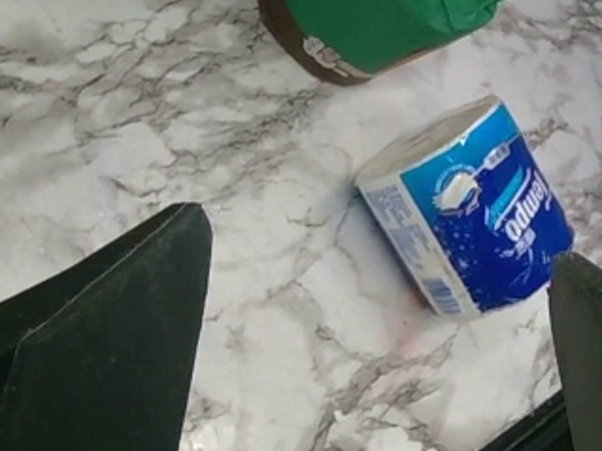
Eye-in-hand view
Q1. If this photo were rotated 180 degrees, which side would the blue-and-white pack be on, left or right?
A1. left

Q2. Suppose a sheet of paper hides the photo's right half. Would most of the blue-and-white pack be hidden?
A2. yes

